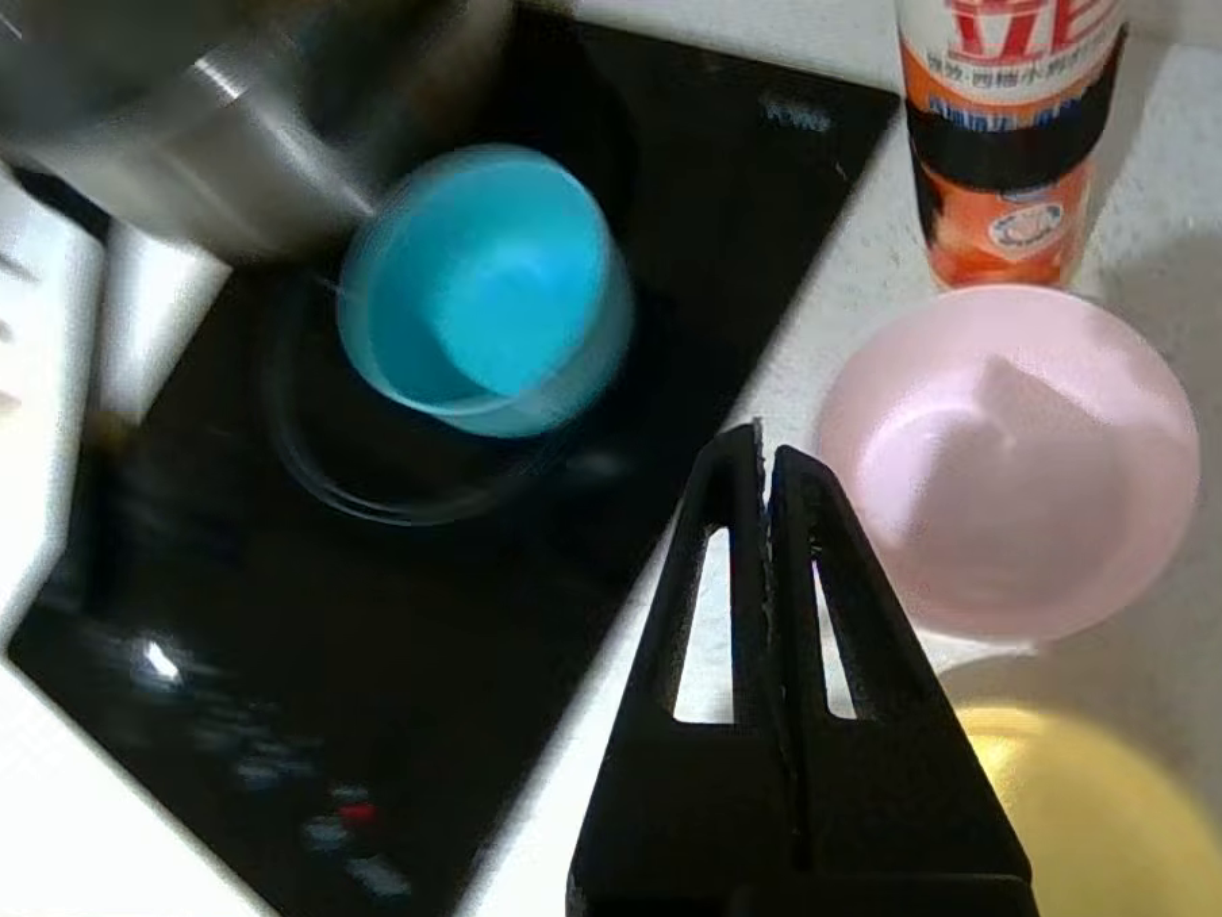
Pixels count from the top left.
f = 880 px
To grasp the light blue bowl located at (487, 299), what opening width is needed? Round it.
12 centimetres.
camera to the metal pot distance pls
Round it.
33 centimetres.
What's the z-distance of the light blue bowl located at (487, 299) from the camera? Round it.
40 centimetres.
